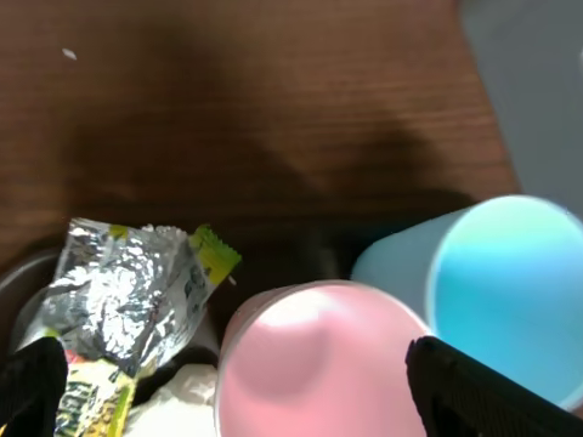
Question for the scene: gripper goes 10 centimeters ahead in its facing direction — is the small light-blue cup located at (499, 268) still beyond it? nope
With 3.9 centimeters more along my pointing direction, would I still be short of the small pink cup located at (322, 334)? yep
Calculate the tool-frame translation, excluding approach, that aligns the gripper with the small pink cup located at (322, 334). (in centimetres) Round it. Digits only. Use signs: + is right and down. 4, 7
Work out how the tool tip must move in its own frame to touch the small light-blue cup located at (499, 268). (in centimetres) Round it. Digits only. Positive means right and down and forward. 11, 2, 7
